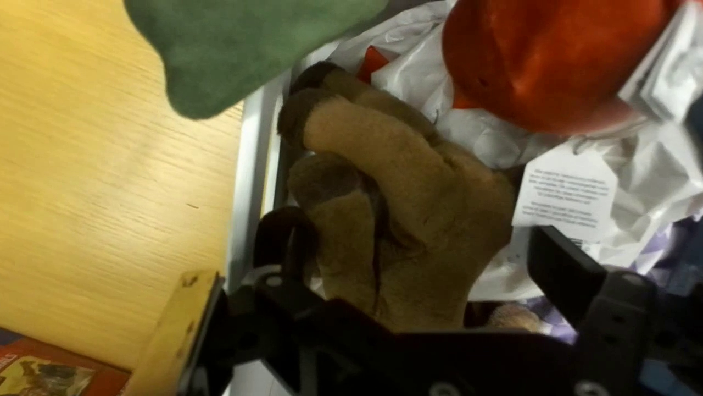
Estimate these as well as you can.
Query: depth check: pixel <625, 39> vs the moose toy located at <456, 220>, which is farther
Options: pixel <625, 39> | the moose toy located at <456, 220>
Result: the moose toy located at <456, 220>
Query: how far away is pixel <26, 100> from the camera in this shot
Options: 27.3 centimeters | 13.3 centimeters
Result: 27.3 centimeters
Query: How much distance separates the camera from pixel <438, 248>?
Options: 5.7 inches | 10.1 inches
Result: 5.7 inches
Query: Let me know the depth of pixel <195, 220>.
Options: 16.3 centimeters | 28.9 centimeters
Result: 28.9 centimeters
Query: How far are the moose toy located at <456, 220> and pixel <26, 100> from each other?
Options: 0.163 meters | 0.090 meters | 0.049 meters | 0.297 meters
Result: 0.297 meters
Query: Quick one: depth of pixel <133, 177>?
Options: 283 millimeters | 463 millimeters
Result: 283 millimeters
